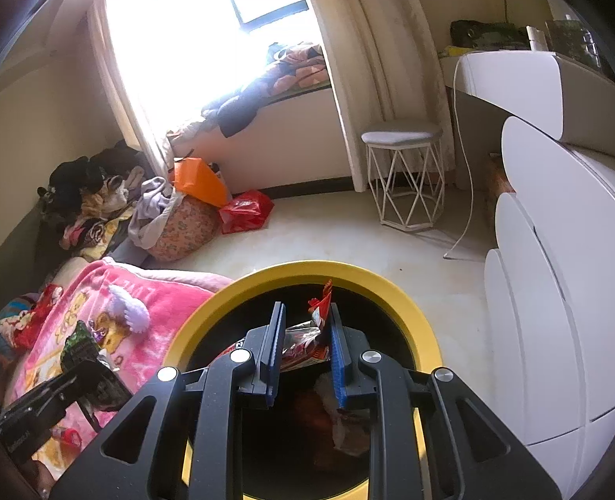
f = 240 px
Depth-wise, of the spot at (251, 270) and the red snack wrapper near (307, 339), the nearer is the red snack wrapper near (307, 339).
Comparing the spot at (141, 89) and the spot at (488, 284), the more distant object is the spot at (141, 89).
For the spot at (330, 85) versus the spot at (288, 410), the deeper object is the spot at (330, 85).
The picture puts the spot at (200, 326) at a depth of 9.9 inches.
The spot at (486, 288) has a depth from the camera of 24.7 inches.
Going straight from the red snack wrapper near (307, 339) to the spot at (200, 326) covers 7.8 inches.
